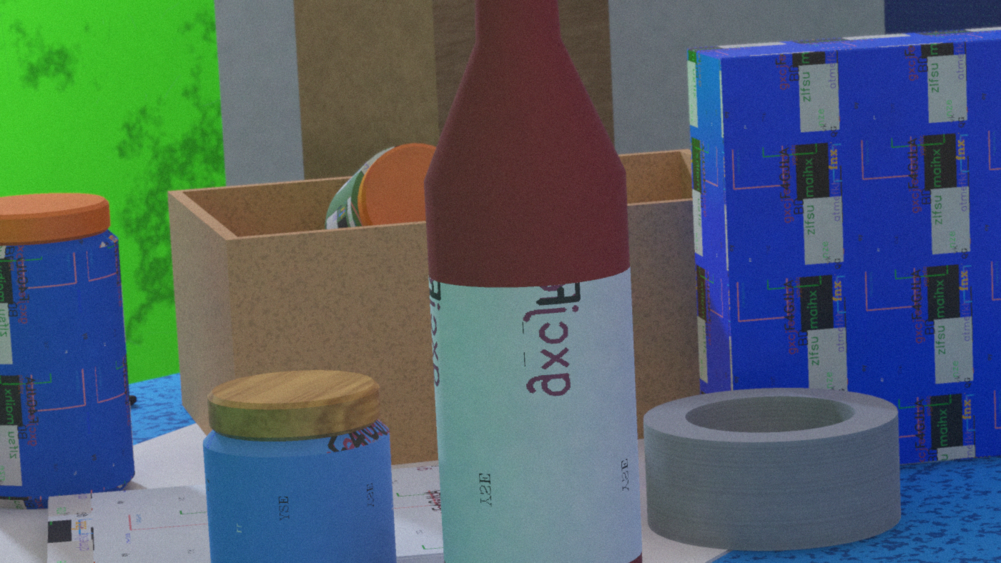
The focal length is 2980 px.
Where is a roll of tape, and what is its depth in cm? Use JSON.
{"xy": [772, 470], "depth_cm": 127.7}
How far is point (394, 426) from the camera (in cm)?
147.9
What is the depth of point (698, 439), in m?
1.287
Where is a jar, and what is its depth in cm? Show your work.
Location: (299, 470)
Edge pixels: (205, 474), (390, 464)
Size in the image = √((390 - 205)² + (474 - 464)²) = 185 px
Actual size ≈ 7.2 cm
Distance = focal length × actual size / size in the image = 2980 × 7.2 / 185 = 116.0 cm
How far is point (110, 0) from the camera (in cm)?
293.9
